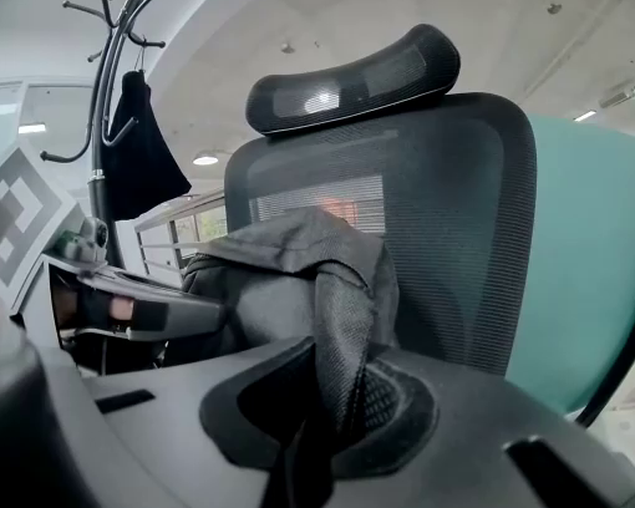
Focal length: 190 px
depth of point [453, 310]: 8.0 in
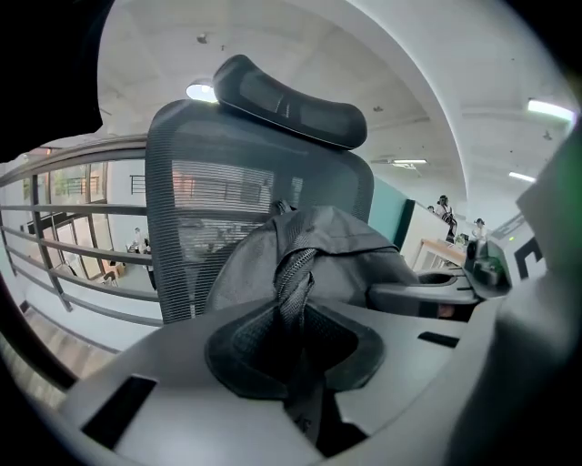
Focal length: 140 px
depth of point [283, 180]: 10.4 in
